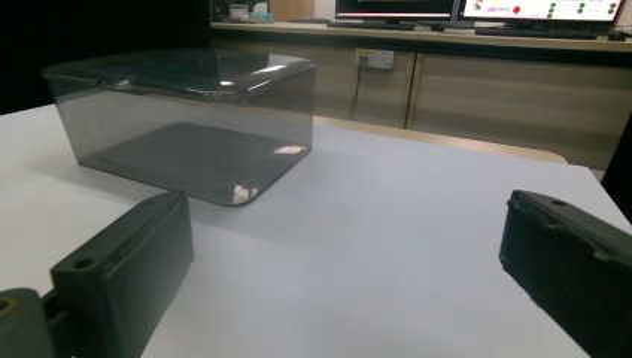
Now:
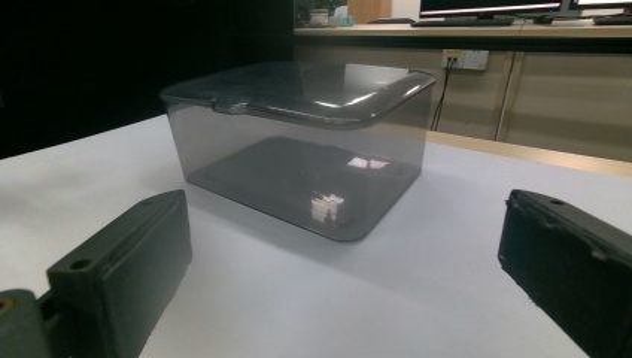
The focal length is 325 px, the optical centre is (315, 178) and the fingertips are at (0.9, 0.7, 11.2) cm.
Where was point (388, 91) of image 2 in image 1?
[268, 71]
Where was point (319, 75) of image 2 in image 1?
[210, 58]
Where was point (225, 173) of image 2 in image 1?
[122, 155]
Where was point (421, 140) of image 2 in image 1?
[309, 121]
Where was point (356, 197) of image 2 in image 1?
[243, 168]
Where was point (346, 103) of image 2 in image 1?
[226, 79]
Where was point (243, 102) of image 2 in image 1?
[128, 80]
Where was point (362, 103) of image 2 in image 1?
[242, 80]
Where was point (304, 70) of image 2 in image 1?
[197, 55]
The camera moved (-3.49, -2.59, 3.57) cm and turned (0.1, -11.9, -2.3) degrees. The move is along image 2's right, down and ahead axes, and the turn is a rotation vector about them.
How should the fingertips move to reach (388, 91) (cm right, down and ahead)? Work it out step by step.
Same point in image 1: (268, 71)
Lens distortion: small
Corrected for the turn = (268, 71) rotated by (-0.1, 11.9, 2.3) degrees = (340, 72)
Parallax in x = 340 - 388 = -48 px
Pixels from centre = 340 - 315 = 25 px
Depth = (focal length · move right - pixels from centre · move ahead) / parallax = (325 · (-3.49) - 25 · 3.57) / (-48) = (-1134.25 - 89.25) / (-48) = -1223.5 / (-48) = 25.5 cm
Right of the camera = (x - centre x) · depth / focal length = (388 - 315) · 25.5 / 325 = 5.7 cm
Down from the camera = (y - centre y) · depth / focal length = (91 - 178) · 25.5 / 325 = -6.8 cm
Offset = (right, down, depth) - fingertips = (5.7, -6.8, 25.5) - (0.9, 0.7, 11.2) = (4.8, -7.5, 14.3) cm
Between the fingers? no
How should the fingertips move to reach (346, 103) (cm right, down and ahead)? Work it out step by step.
Same point in image 1: (226, 79)
Lens distortion: small
Corrected for the turn = (226, 79) rotated by (-0.1, 11.9, 2.3) degrees = (299, 81)
Parallax in x = 299 - 346 = -47 px
Pixels from centre = 299 - 315 = -16 px
Depth = (focal length · move right - pixels from centre · move ahead) / parallax = (325 · (-3.49) - (-16) · 3.57) / (-47) = (-1134.25 - (-57.12)) / (-47) = -1077.13 / (-47) = 22.9 cm
Right of the camera = (x - centre x) · depth / focal length = (346 - 315) · 22.9 / 325 = 2.2 cm
Down from the camera = (y - centre y) · depth / focal length = (103 - 178) · 22.9 / 325 = -5.3 cm
Offset = (right, down, depth) - fingertips = (2.2, -5.3, 22.9) - (0.9, 0.7, 11.2) = (1.3, -6.0, 11.7) cm
Between the fingers? no
